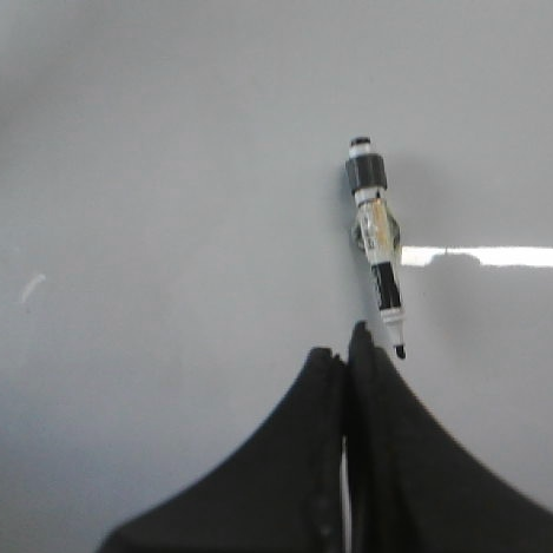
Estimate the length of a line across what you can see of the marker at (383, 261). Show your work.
Real size ≈ 13.9 cm
Edge pixels: (356, 138), (405, 358)
Apparent size = √((405 − 356)² + (358 − 138)²) = 225 px
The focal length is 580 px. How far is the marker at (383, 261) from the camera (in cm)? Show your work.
Distance from the camera = focal length × real size ÷ apparent size = 580 × 13.9 ÷ 225 = 35.8 cm
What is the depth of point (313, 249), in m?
0.370
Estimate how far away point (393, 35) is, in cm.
38.0
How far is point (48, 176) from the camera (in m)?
0.377
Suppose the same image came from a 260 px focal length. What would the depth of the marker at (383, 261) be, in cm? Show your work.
Distance from the camera = focal length × real size ÷ apparent size = 260 × 13.9 ÷ 225 = 16.1 cm
